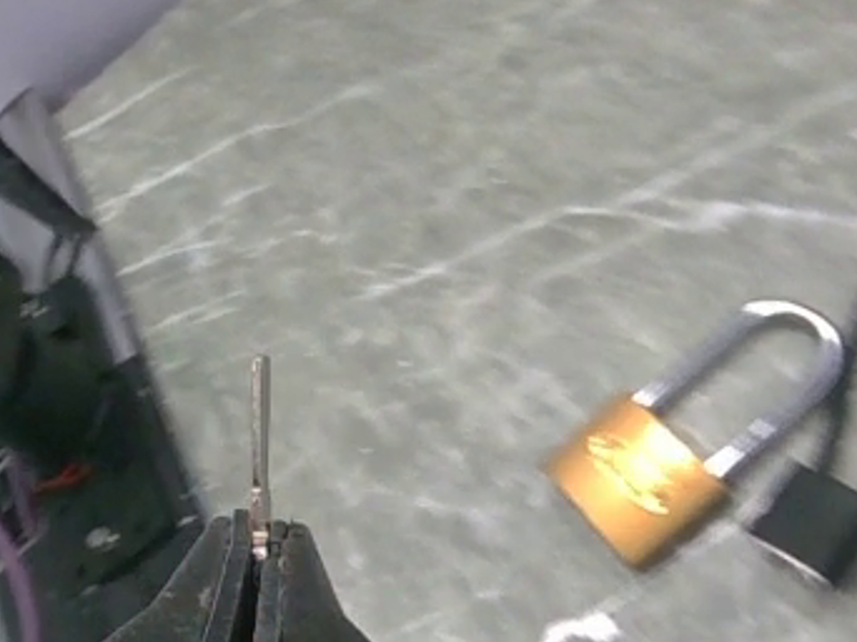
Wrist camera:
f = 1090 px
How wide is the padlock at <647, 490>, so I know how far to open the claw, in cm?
It measures about 4.7 centimetres.
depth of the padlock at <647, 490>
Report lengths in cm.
Its depth is about 40.3 centimetres.
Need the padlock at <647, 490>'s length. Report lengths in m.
close to 0.117 metres
